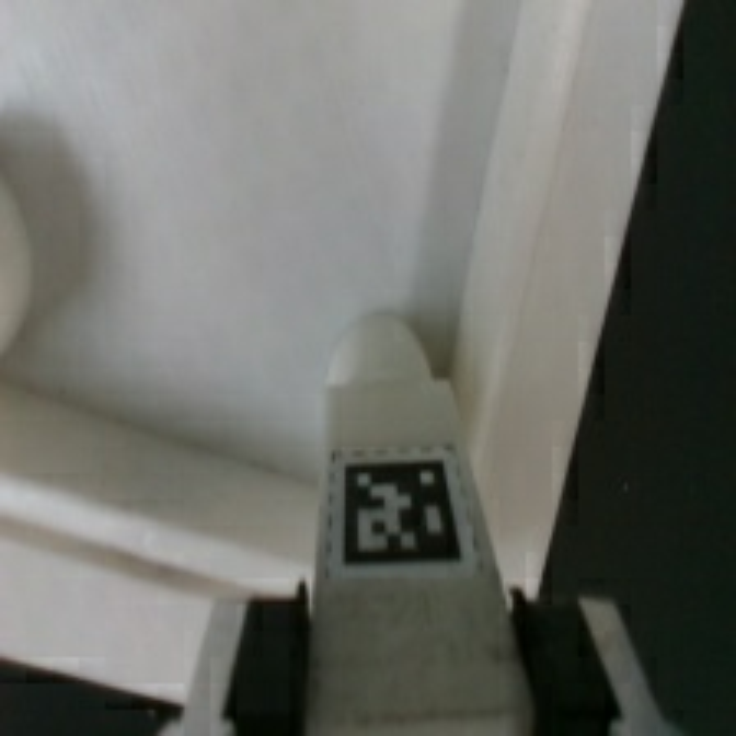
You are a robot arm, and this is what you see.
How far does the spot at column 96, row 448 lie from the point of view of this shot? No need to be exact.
Approximately 14 cm.
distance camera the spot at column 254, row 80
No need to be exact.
Somewhere near 14 cm.
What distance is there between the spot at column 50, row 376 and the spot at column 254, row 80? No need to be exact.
Roughly 8 cm in a straight line.
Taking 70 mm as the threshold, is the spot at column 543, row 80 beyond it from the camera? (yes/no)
Yes
